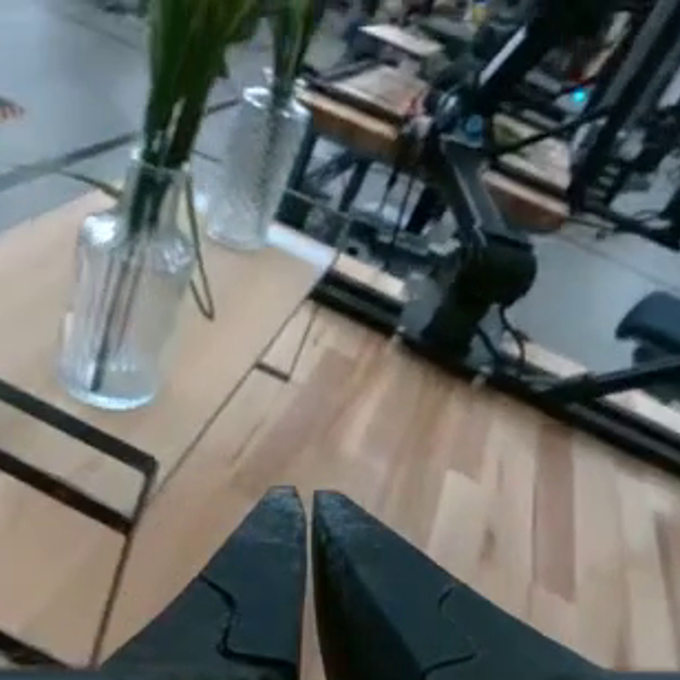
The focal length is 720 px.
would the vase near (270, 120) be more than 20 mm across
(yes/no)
Yes.
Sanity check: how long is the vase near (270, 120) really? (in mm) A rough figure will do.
122
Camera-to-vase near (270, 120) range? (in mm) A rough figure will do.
535
